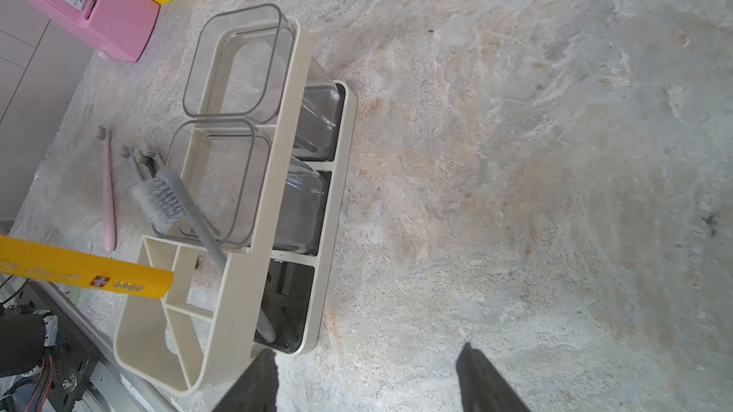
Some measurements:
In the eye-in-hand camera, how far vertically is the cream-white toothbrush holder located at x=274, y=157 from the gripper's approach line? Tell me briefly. About 1.1 cm up.
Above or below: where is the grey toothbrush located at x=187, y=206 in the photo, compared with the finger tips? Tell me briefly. The grey toothbrush located at x=187, y=206 appears above the finger tips in the photo.
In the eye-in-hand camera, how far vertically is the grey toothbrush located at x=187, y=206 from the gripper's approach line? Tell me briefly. About 0.2 cm up.
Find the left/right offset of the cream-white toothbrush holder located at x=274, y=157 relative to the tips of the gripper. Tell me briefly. Probably 6.2 cm to the left.
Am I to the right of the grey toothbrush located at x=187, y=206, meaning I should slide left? Yes.
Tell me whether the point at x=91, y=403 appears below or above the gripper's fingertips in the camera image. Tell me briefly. In the camera image, the point at x=91, y=403 is below the gripper's fingertips.
